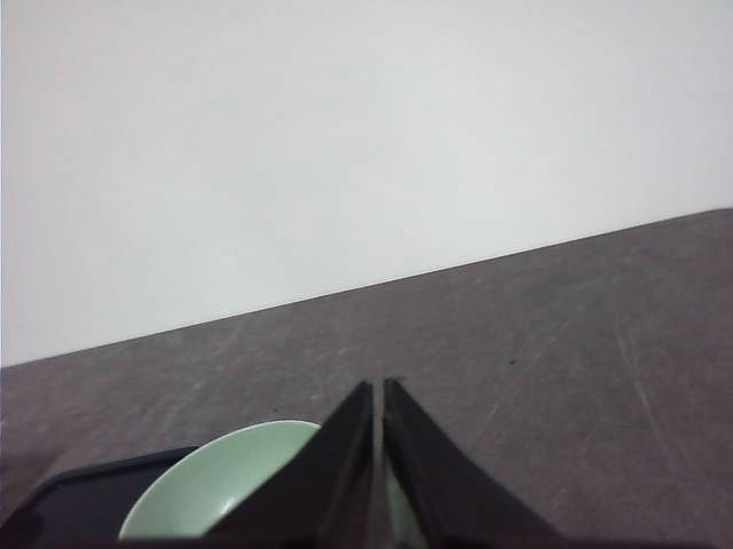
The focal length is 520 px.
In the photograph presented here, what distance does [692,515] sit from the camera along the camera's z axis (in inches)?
11.11

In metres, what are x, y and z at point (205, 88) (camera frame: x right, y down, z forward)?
(-0.221, -0.239, 0.674)

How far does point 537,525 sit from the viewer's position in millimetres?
70

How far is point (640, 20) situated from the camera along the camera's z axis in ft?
2.087

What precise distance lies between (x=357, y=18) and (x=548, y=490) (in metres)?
0.565

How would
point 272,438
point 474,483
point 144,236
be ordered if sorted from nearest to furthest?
point 474,483 < point 272,438 < point 144,236

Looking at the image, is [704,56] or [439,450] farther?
[704,56]

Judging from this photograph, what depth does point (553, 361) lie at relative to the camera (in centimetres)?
45.6

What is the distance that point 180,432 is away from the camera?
0.497m

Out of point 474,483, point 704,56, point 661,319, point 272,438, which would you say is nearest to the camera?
point 474,483

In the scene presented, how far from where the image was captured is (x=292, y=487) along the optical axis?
0.078 metres

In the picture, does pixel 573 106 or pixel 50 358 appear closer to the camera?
pixel 573 106

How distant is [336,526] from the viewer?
73 millimetres

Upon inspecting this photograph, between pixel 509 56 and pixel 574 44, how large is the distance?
0.081 m

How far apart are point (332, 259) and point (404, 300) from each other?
138mm

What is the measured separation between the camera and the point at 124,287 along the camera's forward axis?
30.47 inches

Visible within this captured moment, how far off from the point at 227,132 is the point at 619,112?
0.514 meters

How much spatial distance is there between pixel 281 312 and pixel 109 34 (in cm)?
41.9

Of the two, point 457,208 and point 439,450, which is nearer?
point 439,450

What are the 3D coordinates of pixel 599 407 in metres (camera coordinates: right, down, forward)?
(0.165, 0.100, 0.384)

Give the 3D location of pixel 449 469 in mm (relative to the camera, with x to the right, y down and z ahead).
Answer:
(12, 32, 83)

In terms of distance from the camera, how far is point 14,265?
2.511 ft

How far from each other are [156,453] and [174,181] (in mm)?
395
